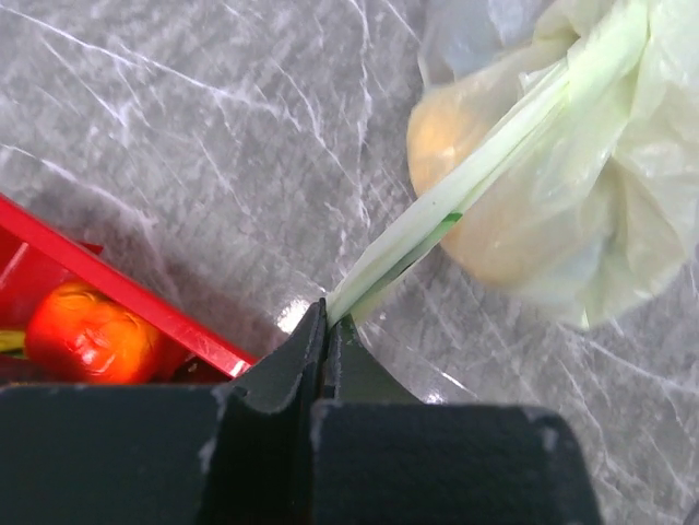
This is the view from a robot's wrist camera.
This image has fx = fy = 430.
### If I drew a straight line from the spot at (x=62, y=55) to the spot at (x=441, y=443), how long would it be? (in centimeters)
approx. 41.9 cm

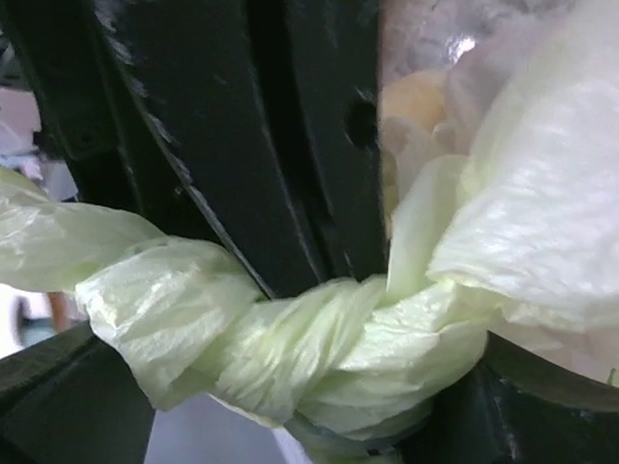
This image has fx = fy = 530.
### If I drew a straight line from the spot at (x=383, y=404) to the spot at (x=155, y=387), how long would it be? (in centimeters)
approx. 4.0 cm

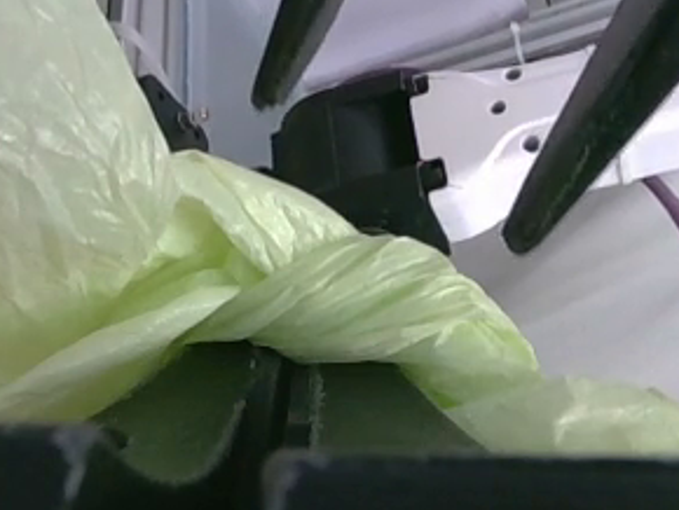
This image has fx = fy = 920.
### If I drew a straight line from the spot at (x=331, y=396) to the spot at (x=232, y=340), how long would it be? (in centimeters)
approx. 2.0 cm

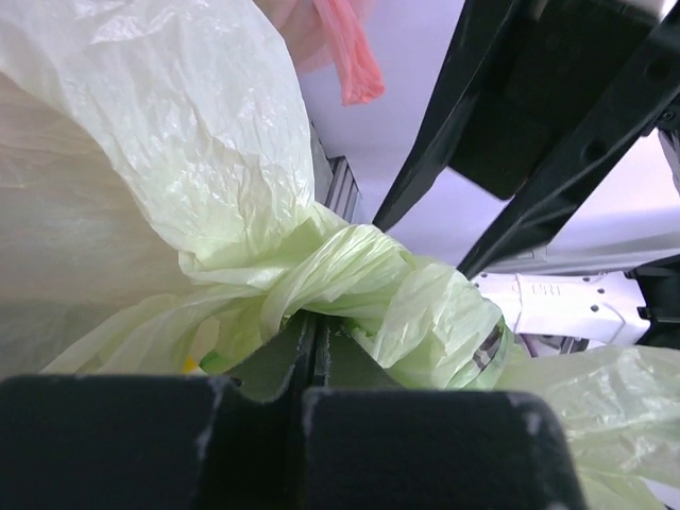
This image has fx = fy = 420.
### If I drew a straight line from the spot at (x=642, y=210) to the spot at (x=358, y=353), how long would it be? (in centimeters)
approx. 75.4 cm

